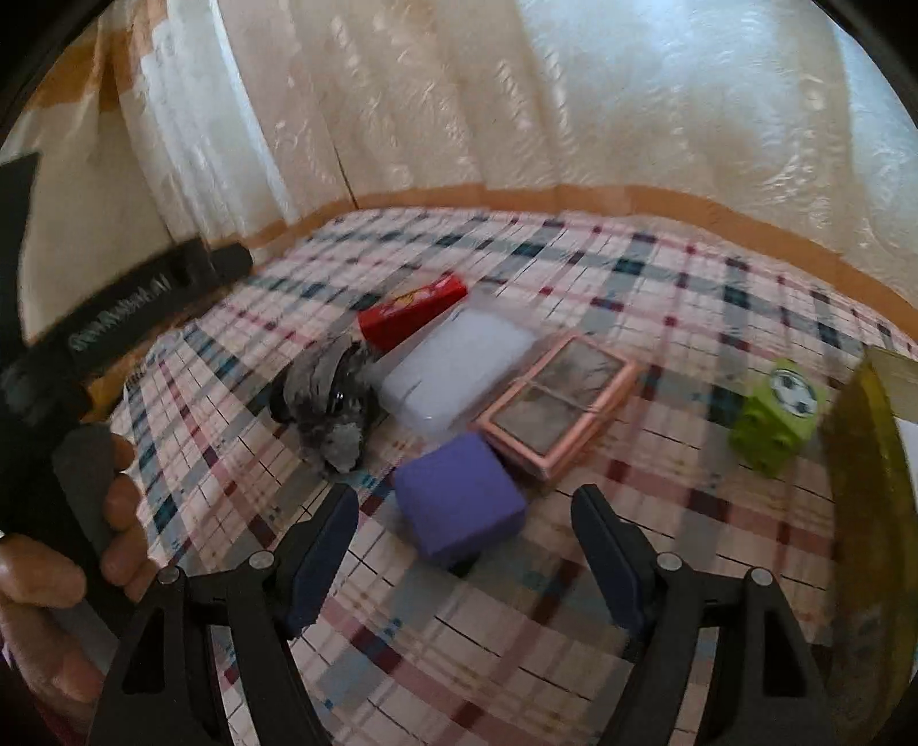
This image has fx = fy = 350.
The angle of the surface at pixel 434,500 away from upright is 85°.
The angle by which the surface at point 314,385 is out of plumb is 64°.
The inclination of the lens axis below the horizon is 43°.
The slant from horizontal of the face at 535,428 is 2°.
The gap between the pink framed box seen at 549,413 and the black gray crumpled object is 4.9cm.
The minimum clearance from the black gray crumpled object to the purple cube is 2.5cm.
